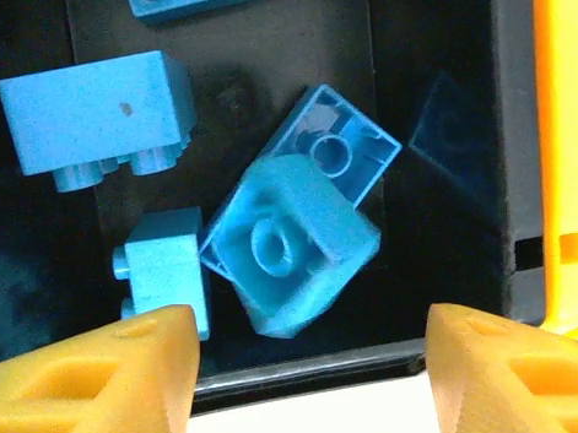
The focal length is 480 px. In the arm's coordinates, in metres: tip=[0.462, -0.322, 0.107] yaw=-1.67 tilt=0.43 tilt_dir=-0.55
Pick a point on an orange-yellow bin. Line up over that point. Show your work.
Orange-yellow bin: at (560, 74)
Going straight down, the gripper lands at: (276, 256)
Gap right in the image: about 0.050 m
Gap up in the image: about 0.049 m
Image right, in the arm's axes = (cos(yaw), sin(yaw)) = (cos(-1.67), sin(-1.67)) = (-0.099, -0.995)
Image up, in the arm's axes = (-sin(yaw), cos(yaw)) = (0.995, -0.099)
Move = gap right * image right + gap up * image up = 0.050 * (-0.099, -0.995) + 0.049 * (0.995, -0.099) = (0.044, -0.055) m
Goal = tip + move = (0.462, -0.322) + (0.044, -0.055) = (0.506, -0.377) m
Distance to move = sqrt(0.044^2 + (-0.055)^2) = 0.070 m
Lined up to begin with (within 0.02 m)? 0.070 >= 0.02, so no
